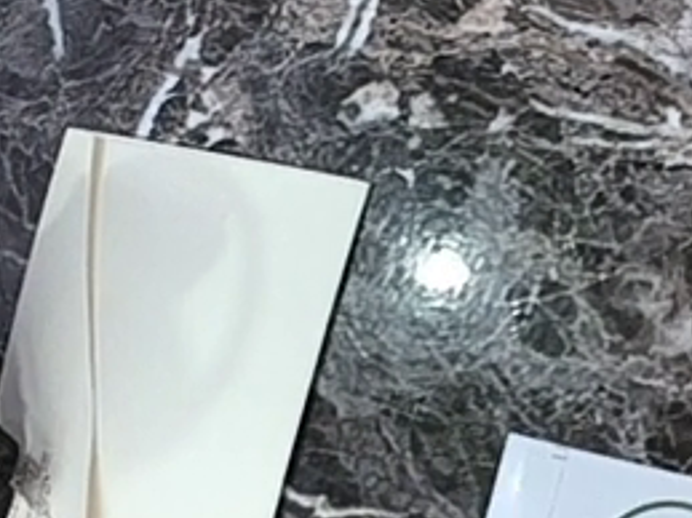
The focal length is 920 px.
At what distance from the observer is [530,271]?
0.639 ft

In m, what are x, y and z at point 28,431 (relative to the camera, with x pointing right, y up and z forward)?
(-0.095, -0.050, 0.258)

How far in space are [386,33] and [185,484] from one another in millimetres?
124

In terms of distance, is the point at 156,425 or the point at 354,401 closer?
the point at 354,401

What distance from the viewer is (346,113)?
0.23 m

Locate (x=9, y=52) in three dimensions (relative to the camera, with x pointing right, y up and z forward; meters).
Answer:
(-0.120, 0.072, 0.304)

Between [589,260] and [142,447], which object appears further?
[142,447]

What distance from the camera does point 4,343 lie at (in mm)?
272

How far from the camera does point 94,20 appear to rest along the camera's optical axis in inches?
11.20

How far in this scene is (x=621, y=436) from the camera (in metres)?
0.18

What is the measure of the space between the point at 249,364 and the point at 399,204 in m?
0.05

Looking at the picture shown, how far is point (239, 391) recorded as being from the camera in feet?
0.73

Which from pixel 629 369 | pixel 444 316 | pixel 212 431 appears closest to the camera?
pixel 629 369

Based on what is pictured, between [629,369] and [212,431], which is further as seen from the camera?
[212,431]

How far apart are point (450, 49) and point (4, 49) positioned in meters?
0.17

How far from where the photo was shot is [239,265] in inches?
9.14

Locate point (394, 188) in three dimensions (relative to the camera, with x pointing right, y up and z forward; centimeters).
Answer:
(1.1, 1.7, 21.6)

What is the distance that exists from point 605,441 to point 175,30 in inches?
6.73

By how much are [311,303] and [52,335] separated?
0.09m

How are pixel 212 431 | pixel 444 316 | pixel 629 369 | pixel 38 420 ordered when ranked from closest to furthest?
pixel 629 369 < pixel 444 316 < pixel 212 431 < pixel 38 420

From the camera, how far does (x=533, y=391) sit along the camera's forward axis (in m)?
0.19

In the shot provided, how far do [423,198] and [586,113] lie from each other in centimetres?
4.2

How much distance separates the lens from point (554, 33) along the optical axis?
0.671ft
